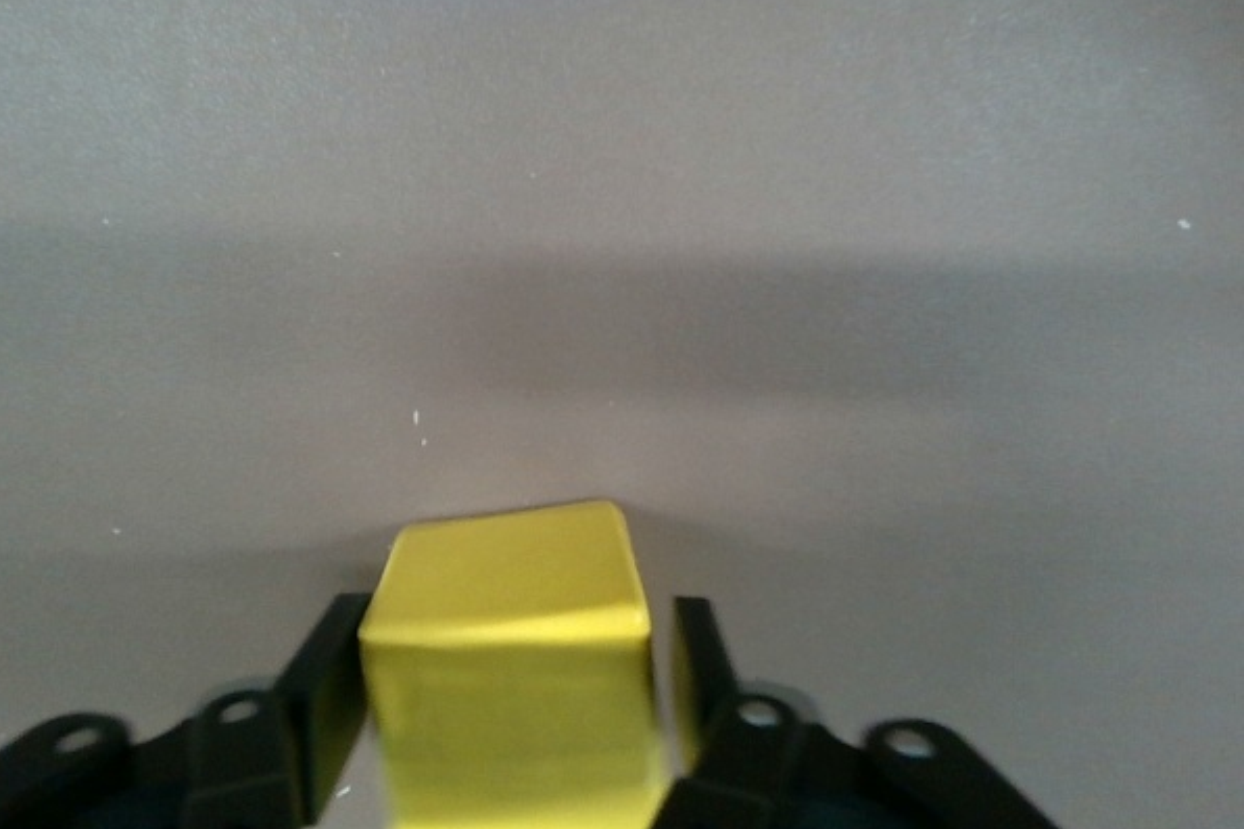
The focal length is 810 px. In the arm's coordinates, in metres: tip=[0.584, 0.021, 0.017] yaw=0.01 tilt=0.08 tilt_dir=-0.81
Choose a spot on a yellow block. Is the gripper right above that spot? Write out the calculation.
Yellow block: at (510, 644)
Where the gripper would land: (528, 639)
Offset right in the picture ~ -0.003 m
Offset up in the picture ~ 0.013 m
Picture right, in the arm's axes = (cos(yaw), sin(yaw)) = (cos(0.01), sin(0.01)) = (1.000, 0.010)
Picture up, in the arm's axes = (-sin(yaw), cos(yaw)) = (-0.010, 1.000)
Move = offset right * picture right + offset up * picture up = -0.003 * (1.000, 0.010) + 0.013 * (-0.010, 1.000) = (-0.003, 0.013) m
New position = tip + move = (0.584, 0.021) + (-0.003, 0.013) = (0.581, 0.034) m
Distance to move = sqrt((-0.003)**2 + 0.013**2) = 0.013 m
Lined up (within 0.02 m)? 0.013 < 0.02, so yes
